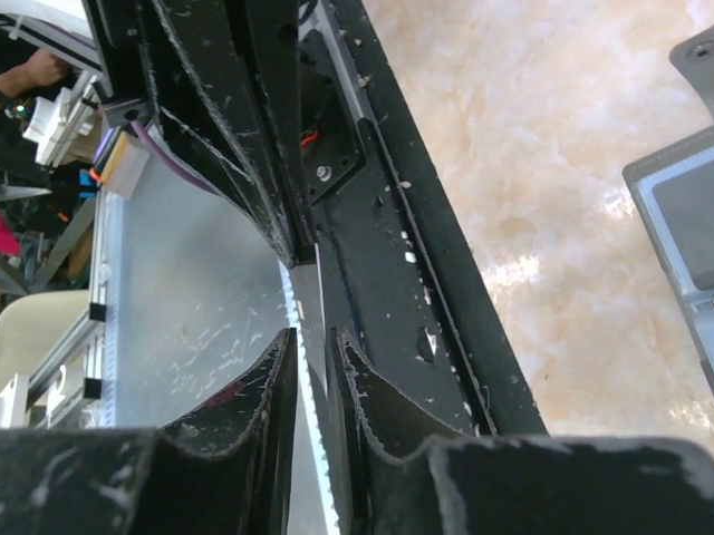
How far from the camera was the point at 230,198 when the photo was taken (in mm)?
195

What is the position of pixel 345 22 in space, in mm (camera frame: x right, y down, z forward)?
(-12, -242, 477)

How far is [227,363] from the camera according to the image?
0.45 m

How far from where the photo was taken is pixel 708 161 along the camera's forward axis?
22.4 cm

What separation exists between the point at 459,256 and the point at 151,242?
0.50 m

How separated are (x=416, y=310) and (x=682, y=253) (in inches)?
5.87

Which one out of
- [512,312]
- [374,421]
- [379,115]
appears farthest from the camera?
[379,115]

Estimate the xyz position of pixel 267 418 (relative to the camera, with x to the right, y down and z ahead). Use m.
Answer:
(-0.015, 0.025, 0.079)

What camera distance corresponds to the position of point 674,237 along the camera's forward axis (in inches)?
8.79

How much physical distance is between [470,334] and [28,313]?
4.666 ft

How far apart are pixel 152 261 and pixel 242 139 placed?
53.7 centimetres

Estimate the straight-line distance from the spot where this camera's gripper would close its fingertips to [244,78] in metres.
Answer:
0.09

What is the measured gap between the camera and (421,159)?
1.176 ft

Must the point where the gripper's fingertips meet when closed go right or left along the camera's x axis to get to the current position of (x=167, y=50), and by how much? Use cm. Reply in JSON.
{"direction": "left", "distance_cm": 5.1}

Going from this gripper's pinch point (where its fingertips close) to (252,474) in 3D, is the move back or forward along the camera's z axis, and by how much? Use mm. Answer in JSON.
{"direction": "back", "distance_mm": 97}

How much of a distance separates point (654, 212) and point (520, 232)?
6.9 cm

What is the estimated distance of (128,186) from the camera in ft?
2.52

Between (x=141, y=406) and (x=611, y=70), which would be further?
(x=141, y=406)

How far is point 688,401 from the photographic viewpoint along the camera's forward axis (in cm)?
21.2

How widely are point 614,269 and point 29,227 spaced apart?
10.960 ft

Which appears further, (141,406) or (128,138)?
(128,138)

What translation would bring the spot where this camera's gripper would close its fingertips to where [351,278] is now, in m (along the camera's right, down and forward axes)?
(0.009, -0.013, 0.218)

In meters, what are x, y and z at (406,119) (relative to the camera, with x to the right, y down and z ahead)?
(0.038, -0.115, 0.380)

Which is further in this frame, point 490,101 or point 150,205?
point 150,205

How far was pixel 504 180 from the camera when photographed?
303mm

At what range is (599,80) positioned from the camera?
0.28 meters

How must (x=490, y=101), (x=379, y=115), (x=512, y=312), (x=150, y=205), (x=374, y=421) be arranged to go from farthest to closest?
(x=150, y=205), (x=379, y=115), (x=490, y=101), (x=512, y=312), (x=374, y=421)
